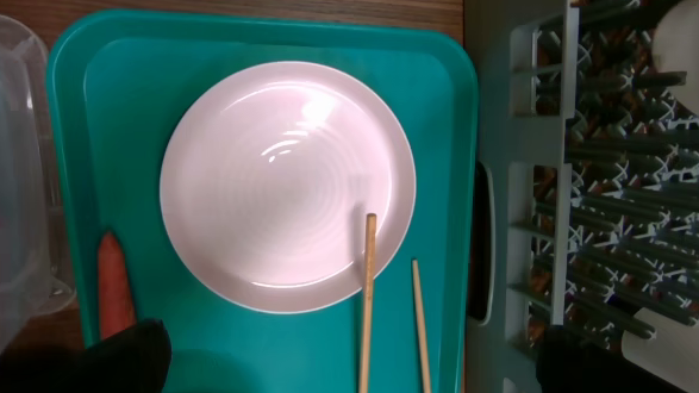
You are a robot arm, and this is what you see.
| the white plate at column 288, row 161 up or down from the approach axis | down |
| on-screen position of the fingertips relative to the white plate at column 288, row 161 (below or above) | below |
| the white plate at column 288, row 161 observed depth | 29.6cm |
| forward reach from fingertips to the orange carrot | 13.6cm |
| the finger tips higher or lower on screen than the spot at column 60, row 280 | lower |
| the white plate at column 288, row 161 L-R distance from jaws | 5.0cm left |
